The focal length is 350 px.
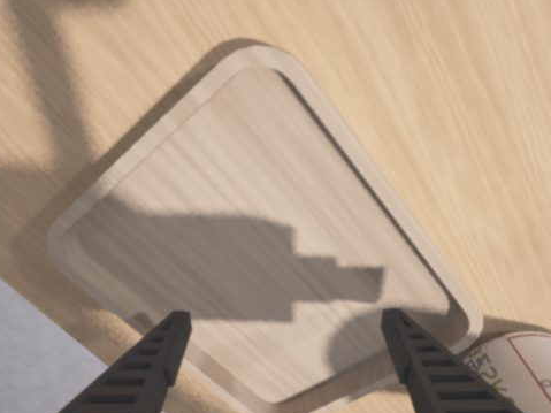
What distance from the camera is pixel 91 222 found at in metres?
0.137

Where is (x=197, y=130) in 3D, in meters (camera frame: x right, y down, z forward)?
(-0.026, -0.025, 0.119)

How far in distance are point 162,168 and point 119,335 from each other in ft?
0.299

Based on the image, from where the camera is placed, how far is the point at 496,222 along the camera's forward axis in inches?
5.06

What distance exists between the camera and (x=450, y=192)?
0.125m

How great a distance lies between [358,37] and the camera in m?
0.107

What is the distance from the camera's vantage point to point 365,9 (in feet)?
0.340

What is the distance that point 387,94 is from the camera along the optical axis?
113 mm

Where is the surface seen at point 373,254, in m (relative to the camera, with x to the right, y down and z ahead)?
(0.038, 0.019, 0.135)

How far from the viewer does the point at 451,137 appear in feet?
0.384

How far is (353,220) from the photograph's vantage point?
0.129 meters
